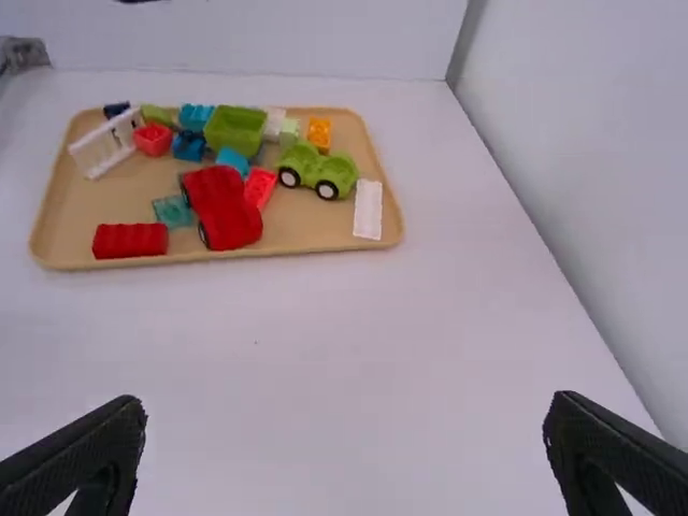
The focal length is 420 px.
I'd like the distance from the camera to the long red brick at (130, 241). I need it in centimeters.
about 40.0 cm
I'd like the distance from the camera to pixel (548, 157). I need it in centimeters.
about 53.6 cm
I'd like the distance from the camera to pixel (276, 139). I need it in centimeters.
about 54.6 cm
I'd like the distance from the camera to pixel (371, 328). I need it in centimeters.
about 40.1 cm
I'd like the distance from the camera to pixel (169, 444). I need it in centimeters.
about 31.4 cm
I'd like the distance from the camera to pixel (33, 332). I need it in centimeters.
about 35.4 cm
